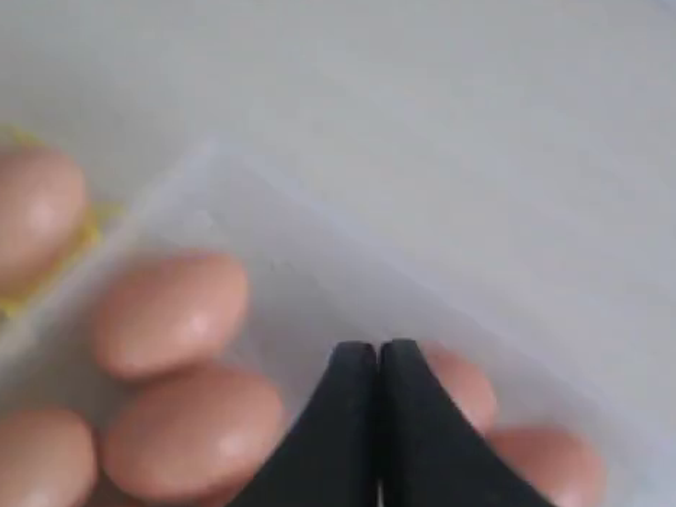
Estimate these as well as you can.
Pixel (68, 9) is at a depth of 32.9 cm.
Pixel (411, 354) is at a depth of 11.1 cm.
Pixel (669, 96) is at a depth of 38.5 cm.
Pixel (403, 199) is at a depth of 32.9 cm.
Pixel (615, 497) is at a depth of 30.2 cm.
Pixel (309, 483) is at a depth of 7.9 cm.
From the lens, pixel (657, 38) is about 39.9 cm away.
